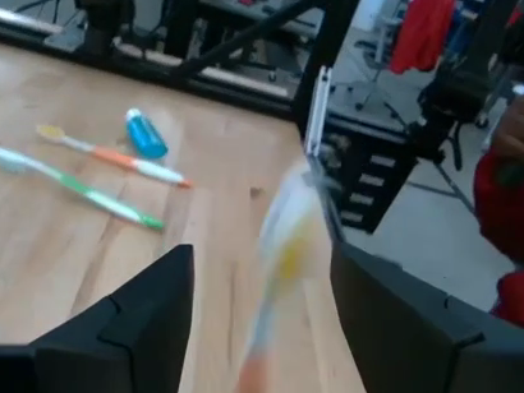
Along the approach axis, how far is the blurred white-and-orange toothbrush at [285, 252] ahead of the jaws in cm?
~27.7cm.
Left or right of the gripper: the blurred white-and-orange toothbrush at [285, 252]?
Right.
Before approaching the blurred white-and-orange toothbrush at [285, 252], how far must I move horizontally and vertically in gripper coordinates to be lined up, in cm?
5.4cm right and 15.3cm down.
